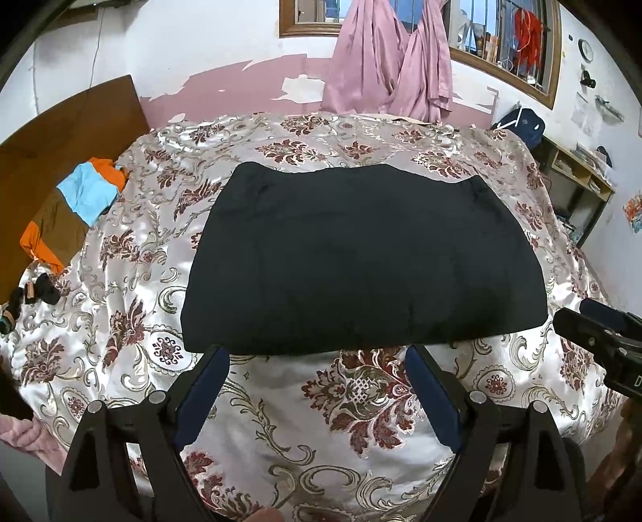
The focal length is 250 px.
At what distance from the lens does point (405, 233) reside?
0.279 m

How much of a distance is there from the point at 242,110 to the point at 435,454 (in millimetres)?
1510

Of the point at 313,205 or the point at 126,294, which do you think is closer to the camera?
the point at 313,205

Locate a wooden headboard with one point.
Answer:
(60,121)

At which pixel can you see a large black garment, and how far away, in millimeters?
[361,257], 263 millimeters

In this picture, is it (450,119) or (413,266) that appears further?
(450,119)

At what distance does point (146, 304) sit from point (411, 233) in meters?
0.417

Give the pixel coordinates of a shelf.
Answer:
(578, 169)

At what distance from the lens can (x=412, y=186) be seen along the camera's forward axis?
0.339 meters

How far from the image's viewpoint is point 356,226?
0.930 feet

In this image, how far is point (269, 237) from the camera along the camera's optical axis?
0.913 ft

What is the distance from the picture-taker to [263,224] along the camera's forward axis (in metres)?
0.290

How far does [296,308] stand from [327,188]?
0.594 ft

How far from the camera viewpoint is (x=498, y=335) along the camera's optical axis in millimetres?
278

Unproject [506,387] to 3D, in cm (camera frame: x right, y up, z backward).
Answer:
(27.5, -15.8, -25.7)

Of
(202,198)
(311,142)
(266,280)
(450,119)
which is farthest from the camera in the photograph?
(450,119)

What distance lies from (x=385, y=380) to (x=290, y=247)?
0.649 feet

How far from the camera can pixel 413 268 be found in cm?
26.0

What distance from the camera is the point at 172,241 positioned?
1.238 ft

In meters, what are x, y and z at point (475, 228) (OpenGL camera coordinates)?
(0.229, 0.073, -0.302)

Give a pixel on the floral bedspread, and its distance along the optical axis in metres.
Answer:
(353, 402), 0.273 metres
